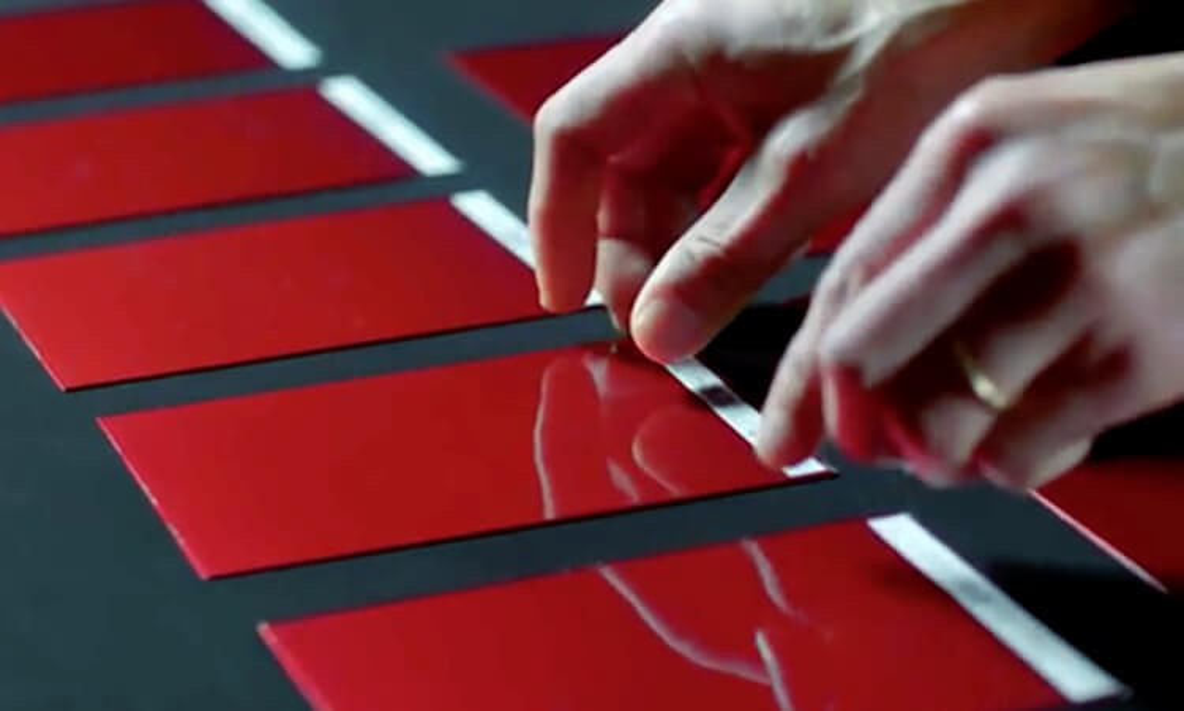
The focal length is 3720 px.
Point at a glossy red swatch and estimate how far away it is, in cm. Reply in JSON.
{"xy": [427, 458], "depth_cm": 85.4}
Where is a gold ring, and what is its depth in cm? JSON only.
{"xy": [981, 381], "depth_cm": 72.8}
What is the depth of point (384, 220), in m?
1.000
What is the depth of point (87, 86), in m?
1.132
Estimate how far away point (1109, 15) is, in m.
0.855
